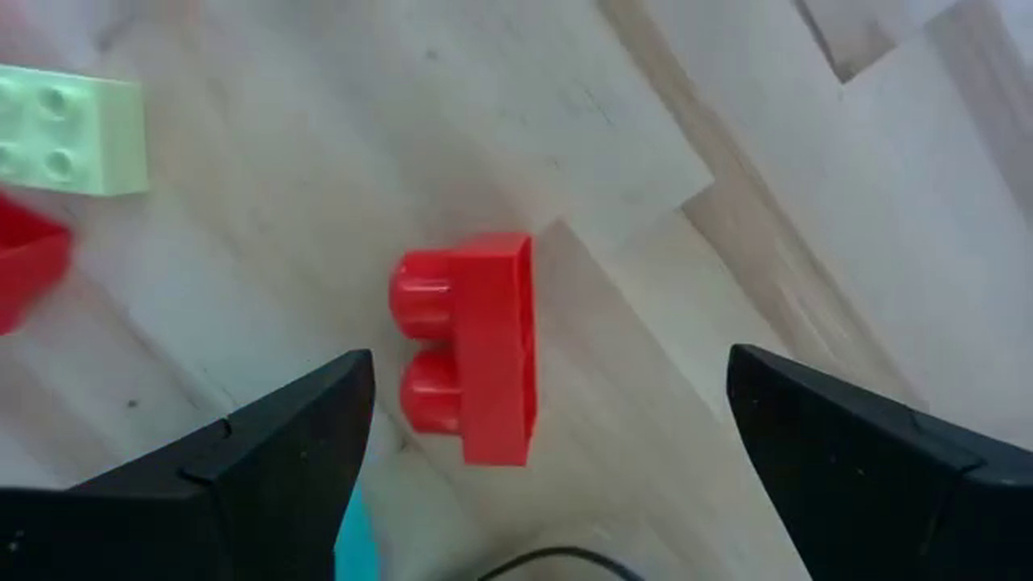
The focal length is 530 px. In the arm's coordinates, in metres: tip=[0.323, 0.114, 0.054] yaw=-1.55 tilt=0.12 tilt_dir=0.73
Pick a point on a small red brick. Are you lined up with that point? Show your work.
Small red brick: at (470, 349)
Going straight down, the gripper lands at: (563, 295)
Offset right in the picture ≈ -0.025 m
Offset up in the picture ≈ -0.006 m
Picture right, in the arm's axes = (cos(yaw), sin(yaw)) = (cos(-1.55), sin(-1.55)) = (0.021, -1.000)
Picture up, in the arm's axes = (-sin(yaw), cos(yaw)) = (1.000, 0.021)
Move = offset right × picture right + offset up × picture up = -0.025 × (0.021, -1.000) + (-0.006) × (1.000, 0.021) = (-0.007, 0.025) m
Goal = tip + move = (0.323, 0.114) + (-0.007, 0.025) = (0.316, 0.139) m
Distance to move = √((-0.007)² + 0.025²) = 0.026 m
Lined up (within 0.02 m)? 0.026 ≥ 0.02, so no
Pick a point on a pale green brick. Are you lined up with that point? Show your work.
Pale green brick: at (68, 133)
Going straight down, the gripper lands at: (563, 295)
Offset right in the picture ≈ -0.134 m
Offset up in the picture ≈ 0.050 m
Picture right, in the arm's axes = (cos(yaw), sin(yaw)) = (cos(-1.55), sin(-1.55)) = (0.021, -1.000)
Picture up, in the arm's axes = (-sin(yaw), cos(yaw)) = (1.000, 0.021)
Move = offset right × picture right + offset up × picture up = -0.134 × (0.021, -1.000) + 0.050 × (1.000, 0.021) = (0.047, 0.135) m
Goal = tip + move = (0.323, 0.114) + (0.047, 0.135) = (0.370, 0.249) m
Distance to move = √(0.047² + 0.135²) = 0.143 m
Lined up (within 0.02 m)? 0.143 ≥ 0.02, so no
